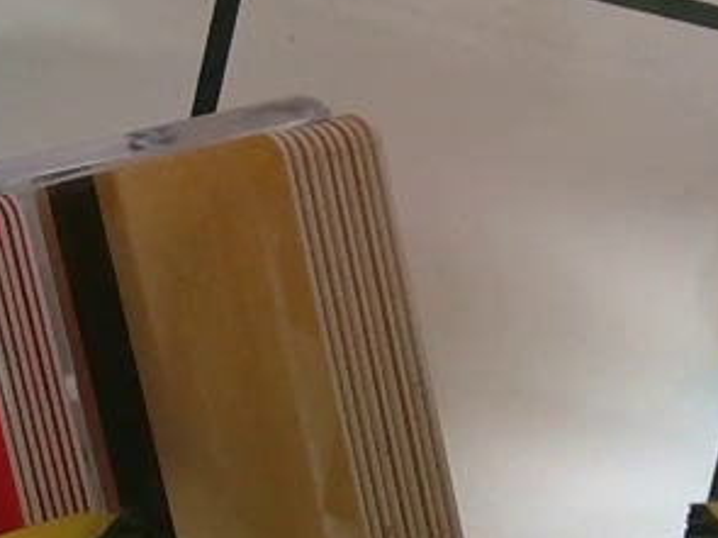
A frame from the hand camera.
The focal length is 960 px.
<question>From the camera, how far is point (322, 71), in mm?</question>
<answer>156 millimetres.</answer>
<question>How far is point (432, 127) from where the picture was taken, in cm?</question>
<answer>15.8 centimetres.</answer>
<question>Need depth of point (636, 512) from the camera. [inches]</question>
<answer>6.6 inches.</answer>
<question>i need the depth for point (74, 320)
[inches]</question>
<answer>3.9 inches.</answer>
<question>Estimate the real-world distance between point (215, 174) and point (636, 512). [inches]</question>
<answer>4.4 inches.</answer>
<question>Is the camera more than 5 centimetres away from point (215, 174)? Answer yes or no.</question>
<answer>Yes.</answer>
